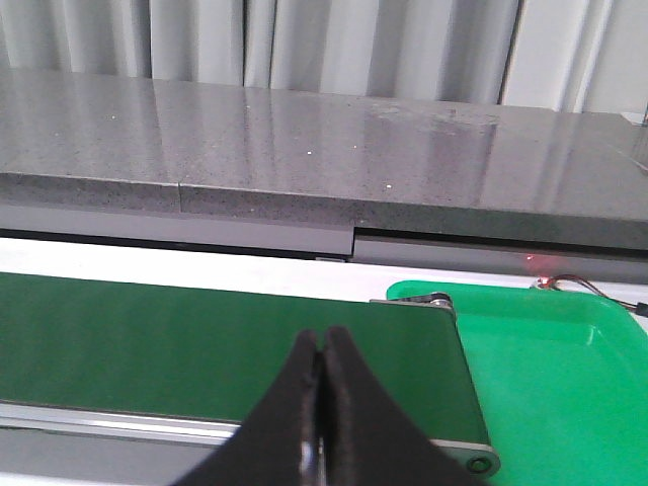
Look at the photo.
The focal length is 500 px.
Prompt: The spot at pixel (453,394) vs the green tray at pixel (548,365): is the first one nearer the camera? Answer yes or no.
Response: yes

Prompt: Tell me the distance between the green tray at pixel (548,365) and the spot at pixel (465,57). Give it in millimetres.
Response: ~831 millimetres

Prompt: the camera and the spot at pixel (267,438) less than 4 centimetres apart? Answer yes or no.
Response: no

